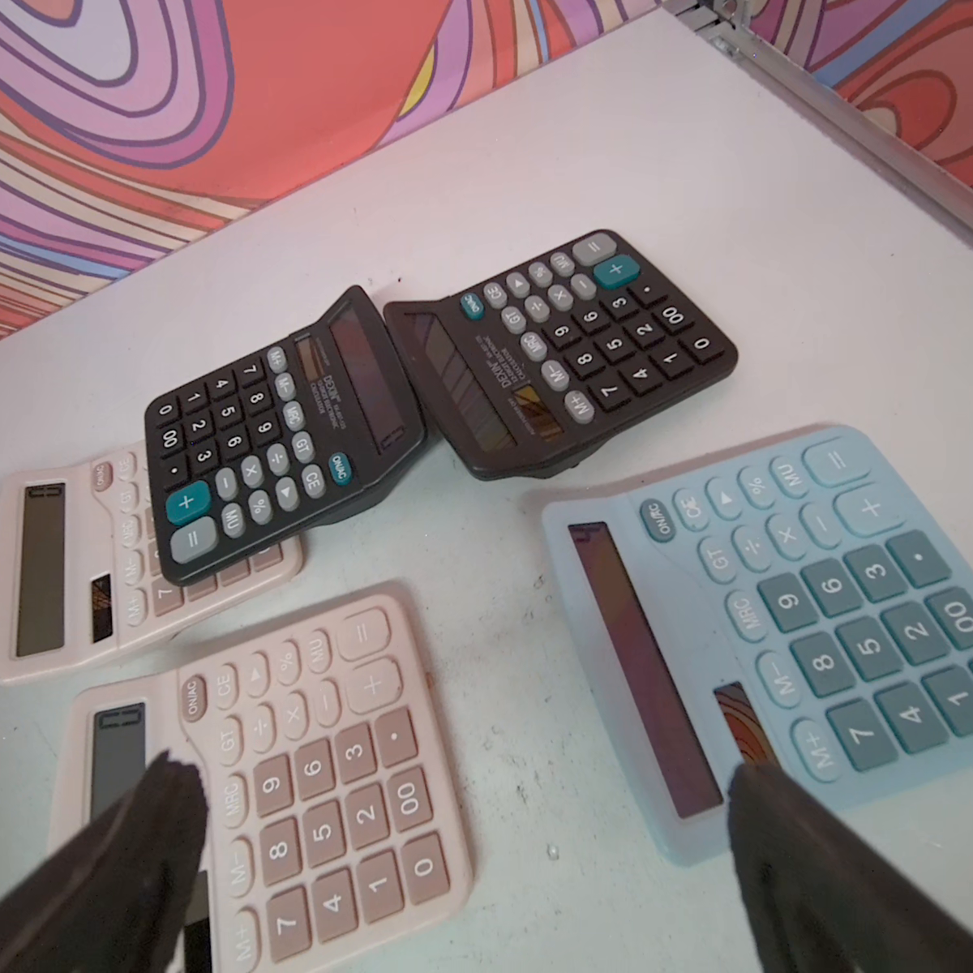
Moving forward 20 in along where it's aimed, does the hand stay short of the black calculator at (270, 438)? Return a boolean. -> false
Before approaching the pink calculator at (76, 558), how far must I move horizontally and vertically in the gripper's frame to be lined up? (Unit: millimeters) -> left: 219 mm, then down: 78 mm
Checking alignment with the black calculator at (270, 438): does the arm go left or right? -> left
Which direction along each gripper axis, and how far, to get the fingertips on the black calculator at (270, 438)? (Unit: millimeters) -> left: 112 mm, then down: 22 mm, then forward: 209 mm
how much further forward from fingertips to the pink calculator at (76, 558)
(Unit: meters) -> 0.185 m
